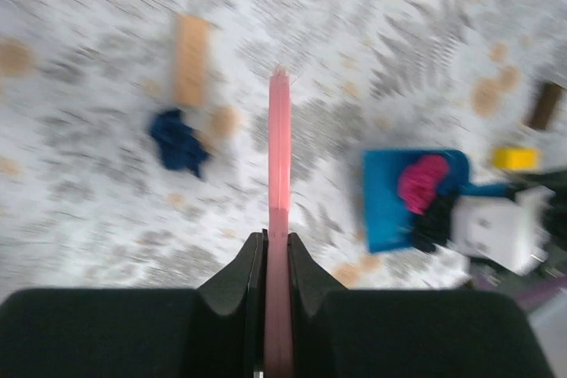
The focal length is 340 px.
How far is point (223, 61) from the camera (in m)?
0.321
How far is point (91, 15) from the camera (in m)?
0.280
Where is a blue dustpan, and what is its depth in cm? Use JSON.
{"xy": [387, 216], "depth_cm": 39.4}
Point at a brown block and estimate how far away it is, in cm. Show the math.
Pixel: (193, 27)
Edge pixels: (176, 59), (206, 61)
Size in pixels = sqrt((206 - 176)^2 + (61 - 59)^2) = 30 px
Physical size: about 2.7 cm
Distance = focal length * physical size / size in pixels = 340 * 2.7 / 30 = 30.6 cm
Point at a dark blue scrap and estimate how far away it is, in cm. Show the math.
Pixel: (183, 153)
Edge pixels: (159, 114), (195, 175)
Size in pixels = sqrt((195 - 159)^2 + (175 - 114)^2) = 71 px
Physical size: about 6.5 cm
Distance = focal length * physical size / size in pixels = 340 * 6.5 / 71 = 31.1 cm
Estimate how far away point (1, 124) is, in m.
0.278
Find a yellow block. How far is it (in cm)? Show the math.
Pixel: (510, 157)
Edge pixels: (493, 159), (538, 159)
Size in pixels = 538 - 493 = 45 px
Physical size: about 5.9 cm
Distance = focal length * physical size / size in pixels = 340 * 5.9 / 45 = 44.6 cm
